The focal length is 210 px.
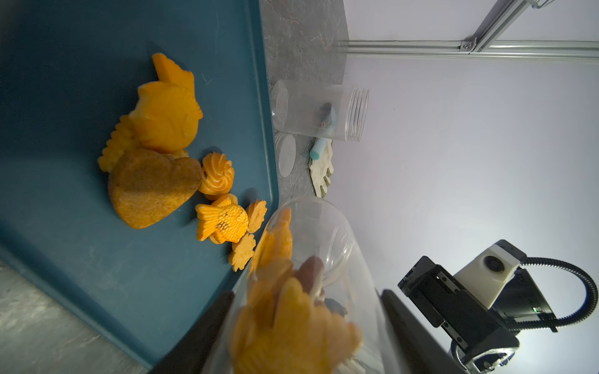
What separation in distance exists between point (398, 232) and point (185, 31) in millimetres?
813

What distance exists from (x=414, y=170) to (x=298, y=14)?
617mm

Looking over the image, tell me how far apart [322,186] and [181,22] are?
0.54 meters

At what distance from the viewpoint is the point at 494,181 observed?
672 mm

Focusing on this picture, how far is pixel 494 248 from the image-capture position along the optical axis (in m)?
0.26

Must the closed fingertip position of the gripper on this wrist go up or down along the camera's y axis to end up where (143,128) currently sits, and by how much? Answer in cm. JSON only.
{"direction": "up", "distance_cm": 7.8}

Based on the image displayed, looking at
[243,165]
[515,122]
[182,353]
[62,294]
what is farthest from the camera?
[515,122]

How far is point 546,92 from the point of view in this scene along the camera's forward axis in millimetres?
611

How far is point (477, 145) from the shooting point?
67.6 centimetres

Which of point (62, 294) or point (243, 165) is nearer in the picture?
point (62, 294)

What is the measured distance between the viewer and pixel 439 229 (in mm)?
735

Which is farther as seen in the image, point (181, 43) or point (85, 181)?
point (181, 43)

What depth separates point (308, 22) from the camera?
34.8 cm

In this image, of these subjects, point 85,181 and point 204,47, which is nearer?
point 85,181

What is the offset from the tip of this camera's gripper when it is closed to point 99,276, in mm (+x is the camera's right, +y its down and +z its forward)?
(-116, -1, 25)

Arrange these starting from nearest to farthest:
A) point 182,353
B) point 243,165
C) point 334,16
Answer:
point 182,353
point 243,165
point 334,16

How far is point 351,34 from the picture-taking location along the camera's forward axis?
0.68 meters

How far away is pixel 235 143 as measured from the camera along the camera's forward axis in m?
0.22

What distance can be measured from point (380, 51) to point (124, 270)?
834 mm

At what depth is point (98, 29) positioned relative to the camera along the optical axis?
0.10 metres

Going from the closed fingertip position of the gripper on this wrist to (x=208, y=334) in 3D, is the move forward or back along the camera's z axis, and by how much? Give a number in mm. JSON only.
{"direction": "back", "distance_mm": 26}

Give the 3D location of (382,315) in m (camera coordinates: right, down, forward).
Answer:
(0.033, 0.051, 0.087)

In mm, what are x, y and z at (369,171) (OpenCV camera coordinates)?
(253, -44, 784)

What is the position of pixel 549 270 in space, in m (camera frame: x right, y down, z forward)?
(0.767, 0.252, 0.649)

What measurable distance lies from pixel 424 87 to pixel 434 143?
18.1cm

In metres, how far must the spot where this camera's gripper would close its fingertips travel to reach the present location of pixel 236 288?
0.18

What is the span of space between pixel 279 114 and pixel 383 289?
78.8 centimetres
